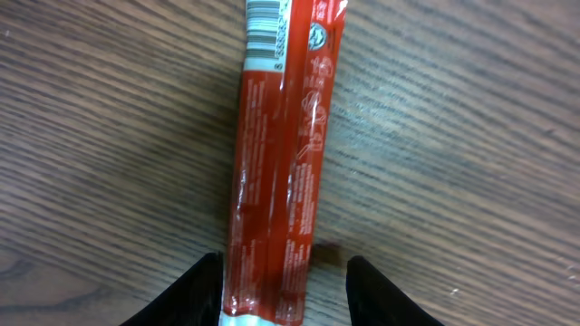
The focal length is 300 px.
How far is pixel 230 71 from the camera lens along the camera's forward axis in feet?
0.337

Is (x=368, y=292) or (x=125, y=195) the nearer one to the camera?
(x=368, y=292)

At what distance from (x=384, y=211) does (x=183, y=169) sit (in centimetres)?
7.5

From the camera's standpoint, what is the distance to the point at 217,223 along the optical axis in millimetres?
107

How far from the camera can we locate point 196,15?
0.101m

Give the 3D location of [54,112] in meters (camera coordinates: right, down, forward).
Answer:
(-0.083, -0.018, 0.104)

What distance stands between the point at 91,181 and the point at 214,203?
0.046m

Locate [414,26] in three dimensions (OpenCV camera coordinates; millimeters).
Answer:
(44, -47, 102)

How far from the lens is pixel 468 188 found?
0.107 meters

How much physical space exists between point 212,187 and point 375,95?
0.219 feet

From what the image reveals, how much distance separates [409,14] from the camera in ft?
0.333

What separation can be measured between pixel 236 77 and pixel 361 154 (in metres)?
0.052

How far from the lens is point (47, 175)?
0.347 ft

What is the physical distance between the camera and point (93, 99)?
0.104m

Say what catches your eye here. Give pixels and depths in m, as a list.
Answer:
- red snack bar (281, 163): 0.093 m
- wooden table (471, 136): 0.105 m

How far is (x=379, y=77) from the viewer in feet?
0.338

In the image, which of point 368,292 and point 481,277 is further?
point 481,277
